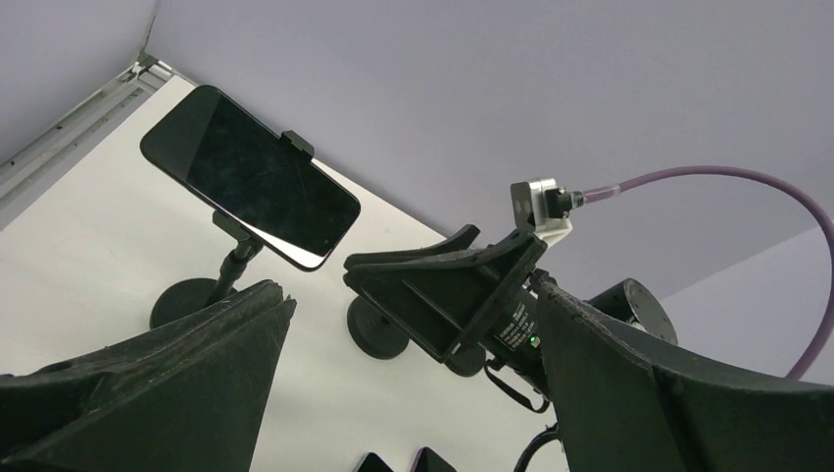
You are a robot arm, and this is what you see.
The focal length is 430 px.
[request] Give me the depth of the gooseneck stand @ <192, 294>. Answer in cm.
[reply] 50.5
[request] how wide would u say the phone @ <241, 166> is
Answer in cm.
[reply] 6.8
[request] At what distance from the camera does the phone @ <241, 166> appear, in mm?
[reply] 293
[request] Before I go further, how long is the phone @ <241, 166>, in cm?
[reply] 14.1
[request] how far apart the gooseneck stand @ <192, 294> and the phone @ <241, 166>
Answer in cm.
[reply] 28.4
